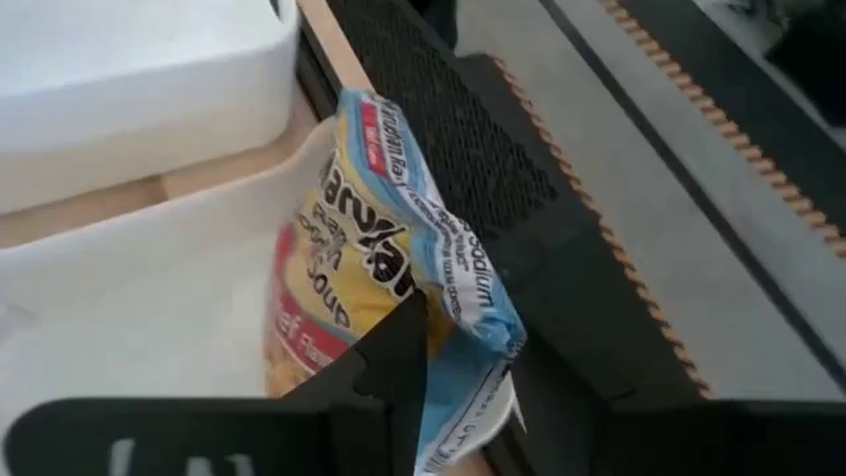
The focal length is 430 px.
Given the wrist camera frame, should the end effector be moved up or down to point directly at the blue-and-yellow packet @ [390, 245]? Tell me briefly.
Go up.
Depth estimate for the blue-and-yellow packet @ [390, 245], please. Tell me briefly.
It's 11.4 cm away.
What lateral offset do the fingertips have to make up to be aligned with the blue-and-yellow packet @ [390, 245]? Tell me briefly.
Around 2.1 cm to the left.
